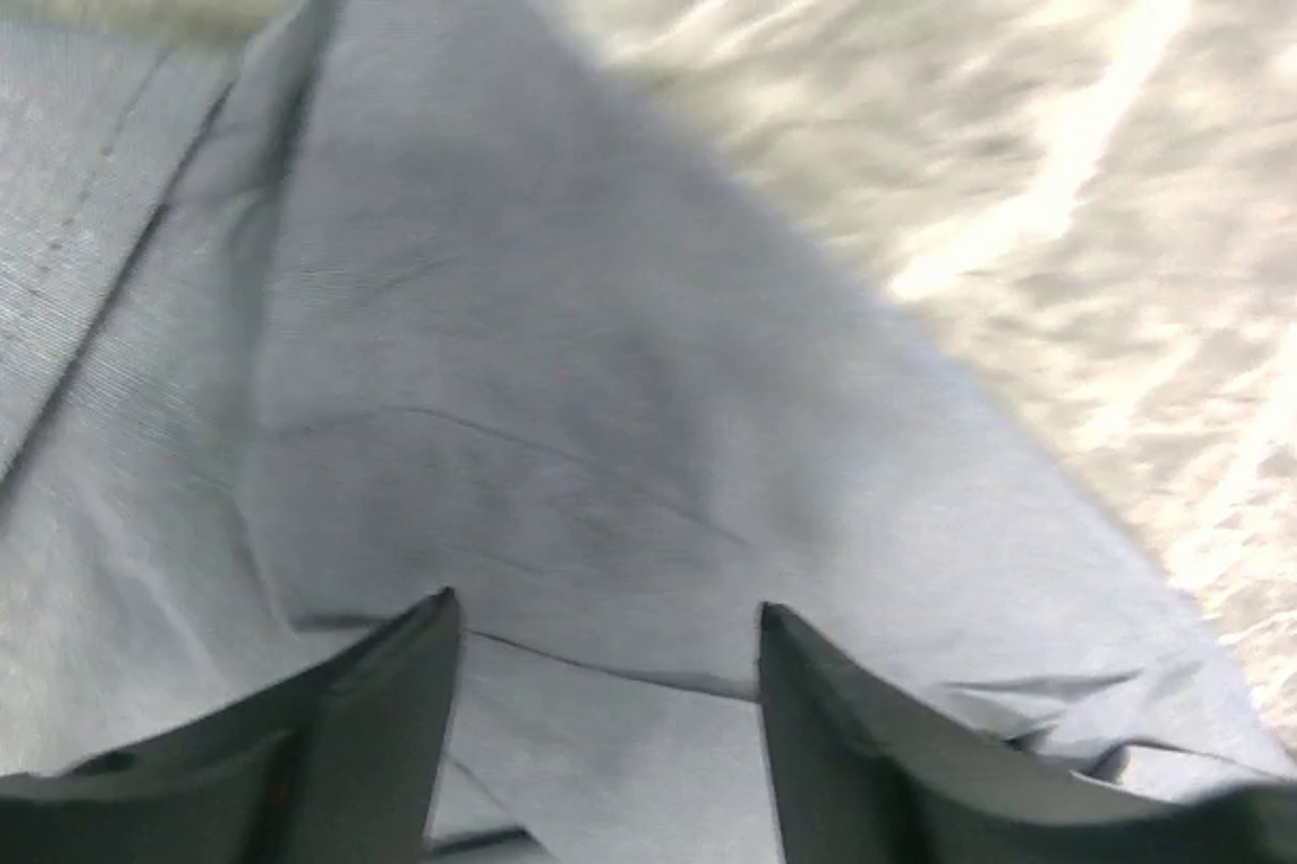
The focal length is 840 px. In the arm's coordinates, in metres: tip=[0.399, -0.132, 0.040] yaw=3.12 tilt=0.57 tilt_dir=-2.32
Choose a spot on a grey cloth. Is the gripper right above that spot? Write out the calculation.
Grey cloth: pixel (359, 321)
Spot straight below the gripper: (558, 545)
Error right in the picture ≈ -0.033 m
Error up in the picture ≈ 0.050 m
Picture right, in the arm's axes = (cos(yaw), sin(yaw)) = (cos(3.12), sin(3.12)) = (-1.000, 0.022)
Picture up, in the arm's axes = (-sin(yaw), cos(yaw)) = (-0.022, -1.000)
Move = error right × picture right + error up × picture up = -0.033 × (-1.000, 0.022) + 0.050 × (-0.022, -1.000) = (0.032, -0.051) m
Target = tip + move = (0.399, -0.132) + (0.032, -0.051) = (0.431, -0.183) m
Distance to move = √(0.032² + (-0.051)²) = 0.060 m
Lined up (within 0.02 m)? 0.060 ≥ 0.02, so no
